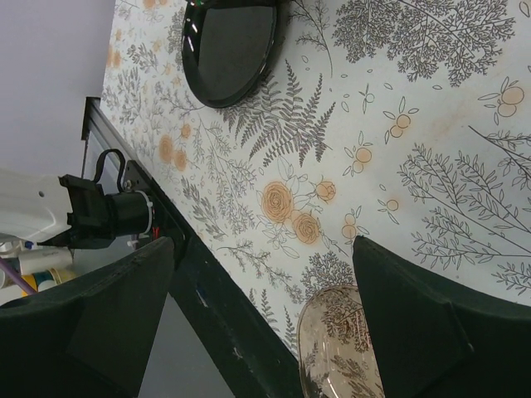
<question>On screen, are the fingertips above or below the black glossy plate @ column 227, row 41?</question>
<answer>below</answer>
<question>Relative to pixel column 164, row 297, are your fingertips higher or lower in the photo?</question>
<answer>higher</answer>
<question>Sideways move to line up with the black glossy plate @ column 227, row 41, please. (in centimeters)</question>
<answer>4.0 centimeters left</answer>
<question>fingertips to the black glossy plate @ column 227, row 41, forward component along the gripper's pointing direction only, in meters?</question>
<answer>0.265 meters</answer>
